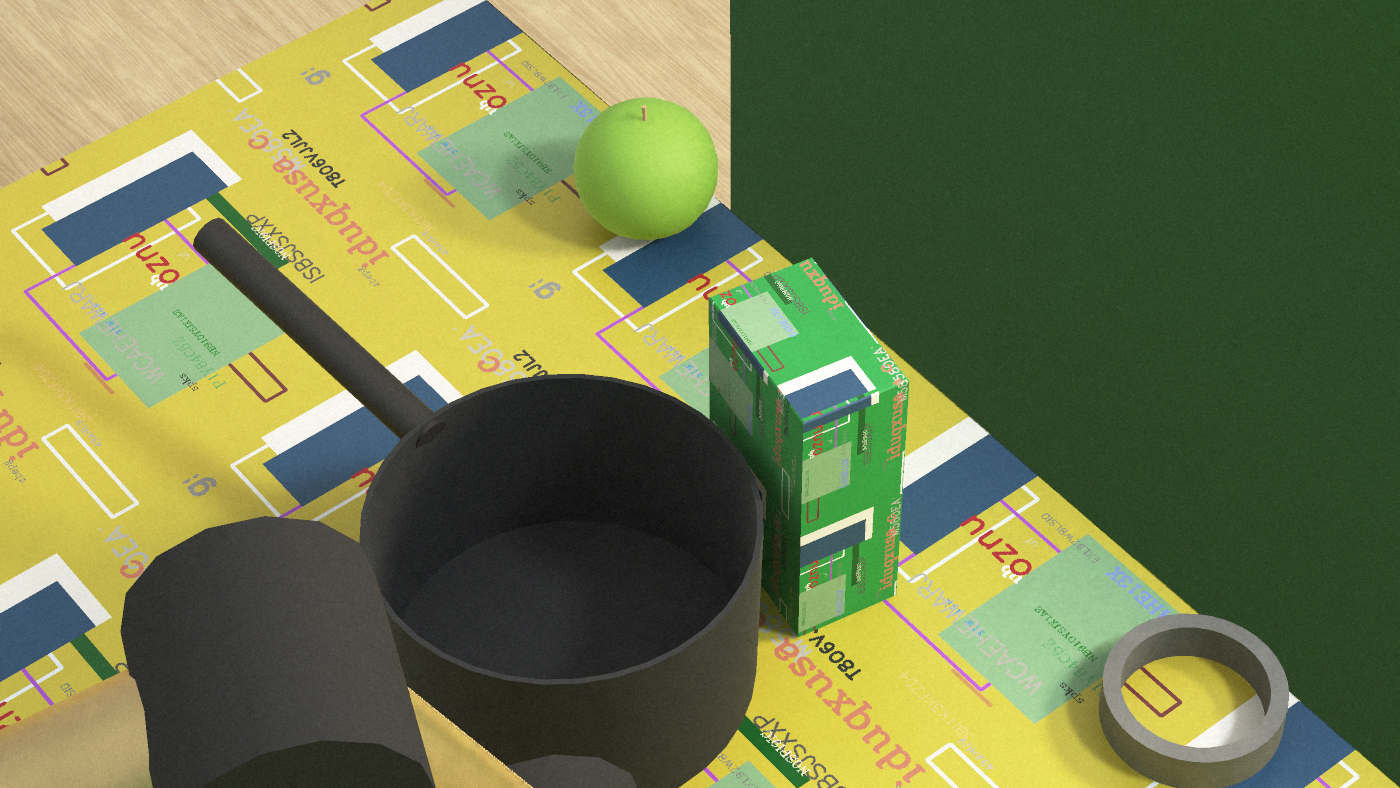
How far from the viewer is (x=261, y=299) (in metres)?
1.641

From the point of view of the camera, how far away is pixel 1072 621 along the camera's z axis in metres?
1.659

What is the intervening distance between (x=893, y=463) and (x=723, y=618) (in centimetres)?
13.3

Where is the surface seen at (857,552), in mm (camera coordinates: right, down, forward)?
(81, 82, 1626)

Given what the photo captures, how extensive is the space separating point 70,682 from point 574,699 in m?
0.301

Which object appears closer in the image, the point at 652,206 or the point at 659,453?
the point at 659,453

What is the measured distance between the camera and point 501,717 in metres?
1.518

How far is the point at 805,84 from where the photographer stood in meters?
2.229

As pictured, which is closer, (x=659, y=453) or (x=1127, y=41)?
(x=659, y=453)

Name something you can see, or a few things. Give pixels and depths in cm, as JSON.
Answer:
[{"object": "box", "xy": [813, 439], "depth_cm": 154.0}]

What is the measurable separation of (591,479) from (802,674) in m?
0.155

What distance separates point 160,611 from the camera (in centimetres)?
119.7

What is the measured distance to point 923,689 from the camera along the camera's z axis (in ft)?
5.348

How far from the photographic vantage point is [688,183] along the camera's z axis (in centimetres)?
180.5

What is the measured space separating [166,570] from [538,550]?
1.638 feet

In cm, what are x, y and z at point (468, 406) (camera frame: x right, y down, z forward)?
(-11.9, 0.6, 161.7)

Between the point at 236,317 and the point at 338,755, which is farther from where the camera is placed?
the point at 236,317

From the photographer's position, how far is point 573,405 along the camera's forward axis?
1.637 meters
